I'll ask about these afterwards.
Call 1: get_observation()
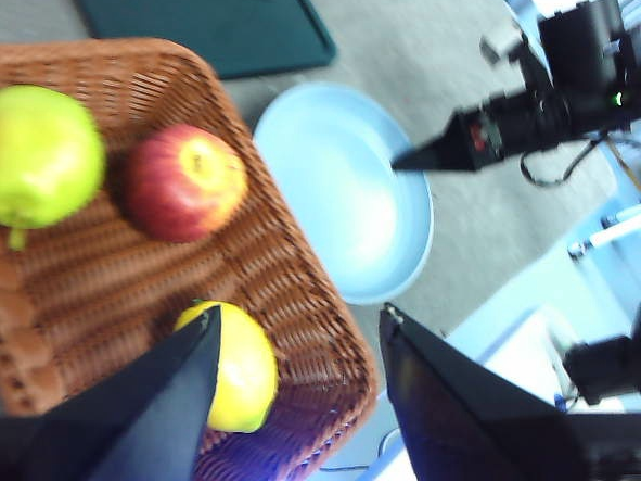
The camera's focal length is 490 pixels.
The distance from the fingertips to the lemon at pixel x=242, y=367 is 16.1 cm.
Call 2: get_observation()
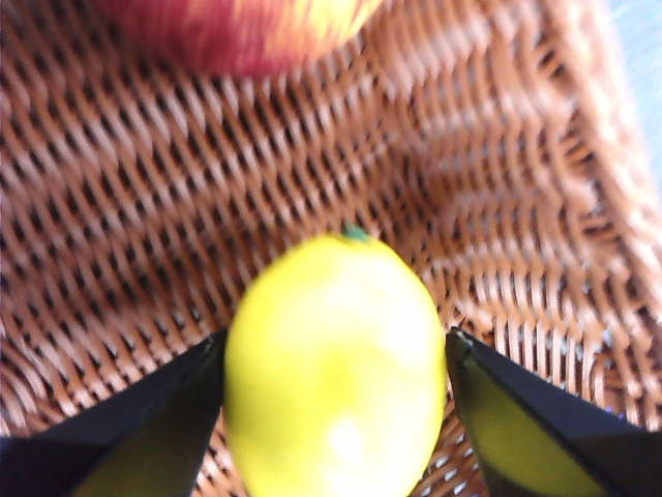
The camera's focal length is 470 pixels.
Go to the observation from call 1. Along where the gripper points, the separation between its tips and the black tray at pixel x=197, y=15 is 38.8 cm.
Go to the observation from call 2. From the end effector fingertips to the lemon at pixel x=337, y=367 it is 2.7 cm.
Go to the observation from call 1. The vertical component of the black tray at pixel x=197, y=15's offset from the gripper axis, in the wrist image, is 9.0 cm up.
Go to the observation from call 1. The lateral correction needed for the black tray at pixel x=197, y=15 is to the left.
